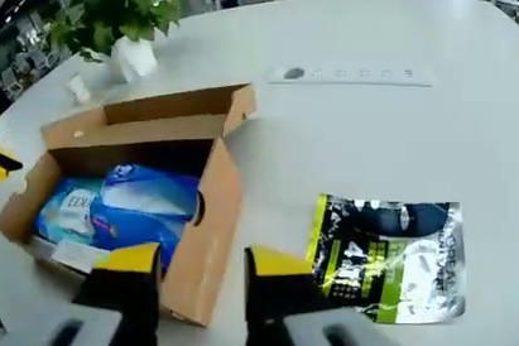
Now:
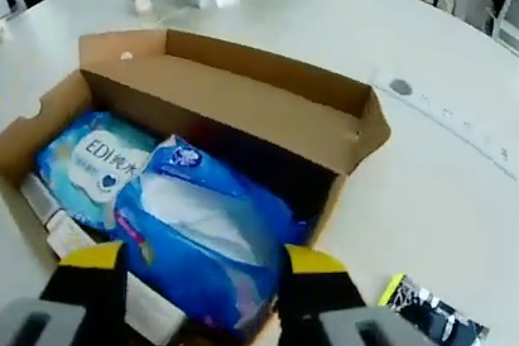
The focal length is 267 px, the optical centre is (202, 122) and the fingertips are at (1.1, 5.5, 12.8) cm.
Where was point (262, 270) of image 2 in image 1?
[187, 217]
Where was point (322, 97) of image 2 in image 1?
[221, 107]
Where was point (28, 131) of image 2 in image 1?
[23, 203]
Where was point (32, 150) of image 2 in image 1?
[29, 217]
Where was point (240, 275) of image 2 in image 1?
[176, 225]
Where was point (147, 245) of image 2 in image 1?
[113, 227]
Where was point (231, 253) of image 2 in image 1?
[166, 212]
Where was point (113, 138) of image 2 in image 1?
[84, 191]
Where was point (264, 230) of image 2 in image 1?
[181, 191]
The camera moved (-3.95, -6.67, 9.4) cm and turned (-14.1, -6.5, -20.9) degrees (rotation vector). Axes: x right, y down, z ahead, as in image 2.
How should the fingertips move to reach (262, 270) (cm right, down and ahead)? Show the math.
Same point in image 1: (187, 217)
Lens distortion: too large to triangulate
Depth ~ 13.9 cm
Right of the camera ~ 3.5 cm
Down from the camera ~ 8.8 cm
Offset = (right, down, depth) - fingertips = (3.5, 8.8, 13.9) - (1.1, 5.5, 12.8) = (2.4, 3.3, 1.1) cm
Between the fingers? no
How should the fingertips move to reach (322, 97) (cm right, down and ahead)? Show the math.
Same point in image 1: (221, 107)
Lens distortion: too large to triangulate
Depth ~ 28.5 cm
Right of the camera ~ 13.8 cm
Down from the camera ~ -2.9 cm
Offset = (right, down, depth) - fingertips = (13.8, -2.9, 28.5) - (1.1, 5.5, 12.8) = (12.7, -8.4, 15.7) cm
Between the fingers? no
